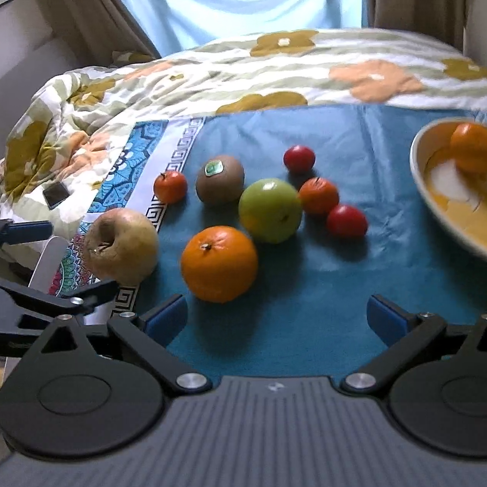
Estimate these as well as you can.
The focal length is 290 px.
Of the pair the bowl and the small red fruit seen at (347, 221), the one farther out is the bowl.
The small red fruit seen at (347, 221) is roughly 35mm across.
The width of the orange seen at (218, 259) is 60mm.
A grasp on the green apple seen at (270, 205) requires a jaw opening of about 52mm.
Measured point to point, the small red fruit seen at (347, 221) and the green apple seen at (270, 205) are 65mm apart.
